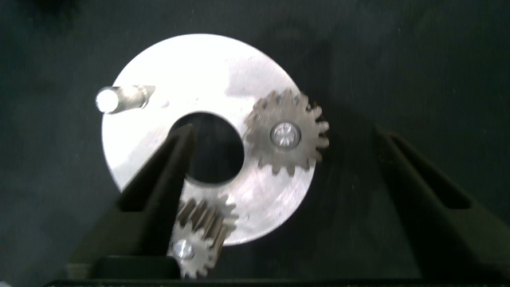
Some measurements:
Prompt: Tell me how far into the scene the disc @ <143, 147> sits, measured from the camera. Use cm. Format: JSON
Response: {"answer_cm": 16.7}

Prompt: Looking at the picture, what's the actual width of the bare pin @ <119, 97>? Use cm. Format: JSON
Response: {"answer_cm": 1.3}

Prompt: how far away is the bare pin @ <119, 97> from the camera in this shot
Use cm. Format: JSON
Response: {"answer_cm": 13.3}

